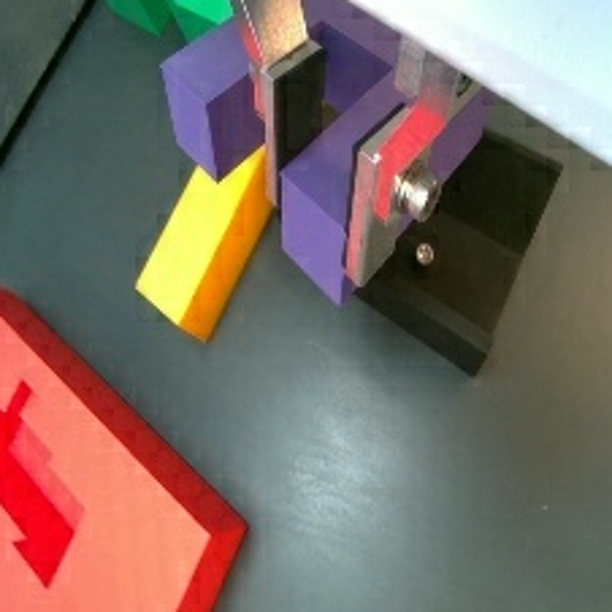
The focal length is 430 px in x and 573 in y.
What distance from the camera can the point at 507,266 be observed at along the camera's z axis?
236 mm

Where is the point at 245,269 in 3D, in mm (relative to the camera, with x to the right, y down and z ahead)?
(-40, -18, 282)

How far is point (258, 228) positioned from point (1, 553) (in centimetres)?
20.1

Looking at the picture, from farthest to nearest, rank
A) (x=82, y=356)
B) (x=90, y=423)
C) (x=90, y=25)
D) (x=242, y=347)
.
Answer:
(x=90, y=25)
(x=82, y=356)
(x=242, y=347)
(x=90, y=423)

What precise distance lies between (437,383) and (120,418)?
7.23 inches

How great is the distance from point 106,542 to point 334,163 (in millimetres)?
174

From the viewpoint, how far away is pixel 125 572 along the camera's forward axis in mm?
201

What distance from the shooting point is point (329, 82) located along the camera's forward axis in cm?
21.4

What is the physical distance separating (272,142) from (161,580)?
157 millimetres

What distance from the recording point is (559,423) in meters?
0.220

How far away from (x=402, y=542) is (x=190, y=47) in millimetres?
211

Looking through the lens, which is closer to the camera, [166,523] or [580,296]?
[166,523]

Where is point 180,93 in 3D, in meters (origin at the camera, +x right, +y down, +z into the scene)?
(-0.054, -0.069, 0.182)

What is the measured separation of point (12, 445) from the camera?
285 mm

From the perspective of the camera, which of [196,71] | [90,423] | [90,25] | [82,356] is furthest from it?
[90,25]

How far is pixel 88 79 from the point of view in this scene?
35.7 centimetres

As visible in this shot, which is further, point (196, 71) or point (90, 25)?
point (90, 25)

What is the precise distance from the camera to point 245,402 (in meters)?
0.262

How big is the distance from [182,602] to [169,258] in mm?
140

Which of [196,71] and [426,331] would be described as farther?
[426,331]

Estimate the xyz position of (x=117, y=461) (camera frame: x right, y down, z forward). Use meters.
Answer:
(-0.096, 0.060, 0.214)

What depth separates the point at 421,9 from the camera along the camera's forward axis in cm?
7.3

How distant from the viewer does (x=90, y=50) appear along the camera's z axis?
0.364 m
